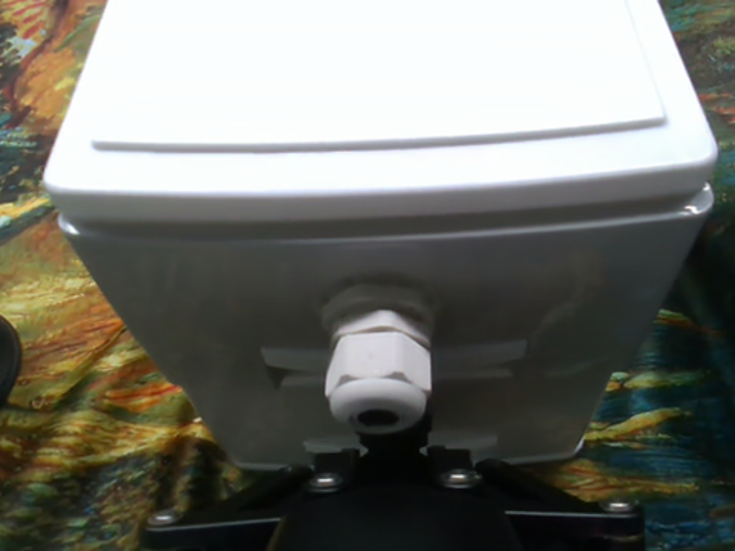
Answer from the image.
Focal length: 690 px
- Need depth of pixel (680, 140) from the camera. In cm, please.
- ~17.0 centimeters.
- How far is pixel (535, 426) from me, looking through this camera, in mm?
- ~300 millimeters.
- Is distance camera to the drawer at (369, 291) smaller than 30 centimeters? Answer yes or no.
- Yes.
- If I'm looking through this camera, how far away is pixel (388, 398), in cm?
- ~17.2 centimeters.
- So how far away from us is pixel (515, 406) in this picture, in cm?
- ~28.0 centimeters.
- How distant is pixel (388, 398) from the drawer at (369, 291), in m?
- ~0.031 meters.
